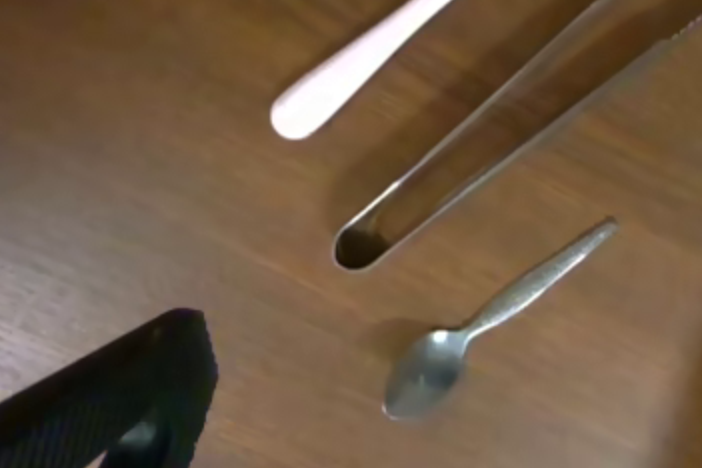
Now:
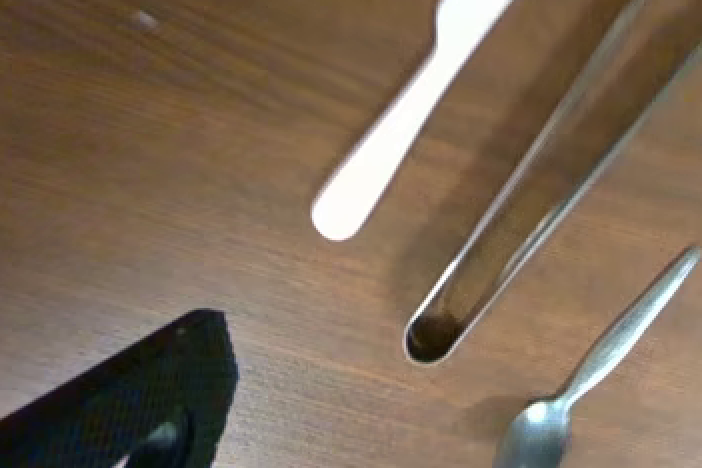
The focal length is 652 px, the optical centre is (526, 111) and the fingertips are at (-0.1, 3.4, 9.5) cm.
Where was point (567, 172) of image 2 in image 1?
[516, 128]
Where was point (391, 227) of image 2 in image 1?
[342, 140]
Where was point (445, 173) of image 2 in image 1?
[405, 102]
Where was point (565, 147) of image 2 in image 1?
[519, 104]
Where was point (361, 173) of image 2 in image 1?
[327, 83]
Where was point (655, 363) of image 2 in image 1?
[554, 316]
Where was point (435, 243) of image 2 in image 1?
[380, 164]
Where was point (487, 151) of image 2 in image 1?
[449, 91]
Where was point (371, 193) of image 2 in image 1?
[331, 104]
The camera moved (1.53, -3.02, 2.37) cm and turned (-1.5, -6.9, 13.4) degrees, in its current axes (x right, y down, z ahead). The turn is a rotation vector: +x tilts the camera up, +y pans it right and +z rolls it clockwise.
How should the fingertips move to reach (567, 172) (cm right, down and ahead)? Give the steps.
In image 1: (516, 128)
Lens distortion: small
Corrected for the turn = (516, 128) rotated by (1.5, 6.9, -13.4) degrees = (596, 104)
Parallax in y = 104 − 172 = -68 px
Pixels from centre = 104 − 111 = -7 px
Depth = (focal length × move down − pixels from centre × move ahead) / parallax = (652 × (-3.02) − (-7) × 2.37) / (-68) = (-1969.04 − (-16.59)) / (-68) = -1952.45 / (-68) = 28.7 cm
Right of the camera = (x − centre x) × depth / focal length = (567 − 526) × 28.7 / 652 = 1.8 cm
Down from the camera = (y − centre y) × depth / focal length = (172 − 111) × 28.7 / 652 = 2.7 cm
From the fingertips = (right, down, depth) − fingertips = (1.8, 2.7, 28.7) − (-0.1, 3.4, 9.5) = (1.9, -0.7, 19.2) cm
Is that point where the fingertips would close? no
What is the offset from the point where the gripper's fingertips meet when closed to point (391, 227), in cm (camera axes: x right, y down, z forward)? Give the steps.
In image 1: (342, 140)
Lens distortion: small
Corrected for the turn = (342, 140) rotated by (1.5, 6.9, -13.4) degrees = (433, 154)
Parallax in y = 154 − 227 = -73 px
Pixels from centre = 154 − 111 = 43 px
Depth = (focal length × move down − pixels from centre × move ahead) / parallax = (652 × (-3.02) − 43 × 2.37) / (-73) = (-1969.04 − 101.91) / (-73) = -2070.95 / (-73) = 28.4 cm
Right of the camera = (x − centre x) × depth / focal length = (391 − 526) × 28.4 / 652 = -5.9 cm
Down from the camera = (y − centre y) × depth / focal length = (227 − 111) × 28.4 / 652 = 5.1 cm
From the fingertips = (right, down, depth) − fingertips = (-5.9, 5.1, 28.4) − (-0.1, 3.4, 9.5) = (-5.8, 1.7, 18.9) cm
Is that point where the fingertips would close? no
